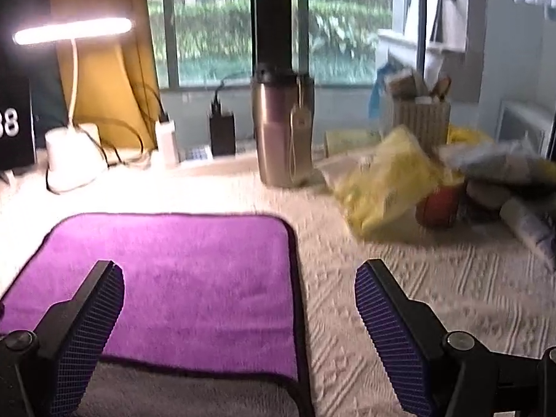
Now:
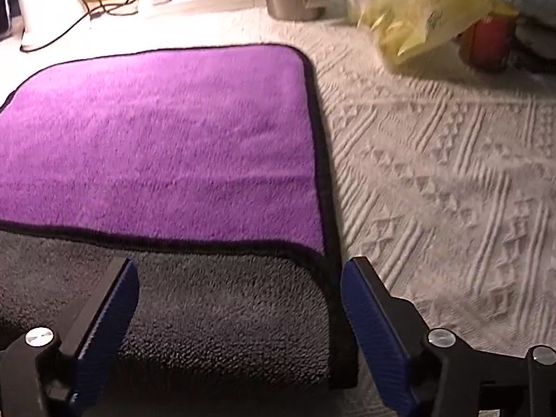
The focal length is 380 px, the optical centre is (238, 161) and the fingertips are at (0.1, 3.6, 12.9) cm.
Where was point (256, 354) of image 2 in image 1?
out of view
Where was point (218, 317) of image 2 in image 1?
[230, 416]
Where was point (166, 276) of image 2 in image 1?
[194, 392]
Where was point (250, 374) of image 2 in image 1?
out of view
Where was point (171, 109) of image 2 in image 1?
[187, 270]
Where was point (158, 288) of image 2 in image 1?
[190, 399]
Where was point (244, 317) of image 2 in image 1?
[246, 416]
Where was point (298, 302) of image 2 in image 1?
[280, 408]
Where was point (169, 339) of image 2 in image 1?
out of view
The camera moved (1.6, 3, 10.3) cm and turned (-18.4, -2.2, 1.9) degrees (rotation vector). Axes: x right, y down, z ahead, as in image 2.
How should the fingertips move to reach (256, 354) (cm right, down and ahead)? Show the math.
Same point in image 1: out of view, so can't triangulate
Depth by eye ≈ 13.0 cm
Right of the camera ≈ 0.7 cm
Down from the camera ≈ 7.3 cm
Offset = (right, down, depth) - fingertips = (0.7, 7.3, 13.0) - (0.1, 3.6, 12.9) = (0.6, 3.7, 0.1) cm
Between the fingers? no
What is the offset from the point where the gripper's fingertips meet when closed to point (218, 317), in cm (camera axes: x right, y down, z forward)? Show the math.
Same point in image 1: (230, 416)
Lens distortion: too large to triangulate
Depth by eye ≈ 14.7 cm
Right of the camera ≈ -0.8 cm
Down from the camera ≈ 6.4 cm
Offset = (right, down, depth) - fingertips = (-0.8, 6.4, 14.7) - (0.1, 3.6, 12.9) = (-0.9, 2.8, 1.8) cm
Between the fingers? no
